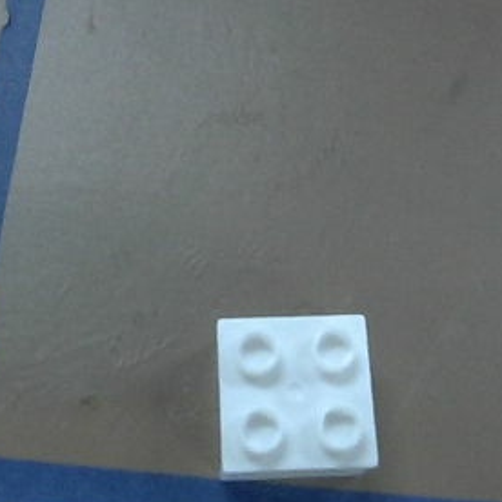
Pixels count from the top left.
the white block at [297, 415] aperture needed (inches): 1.2
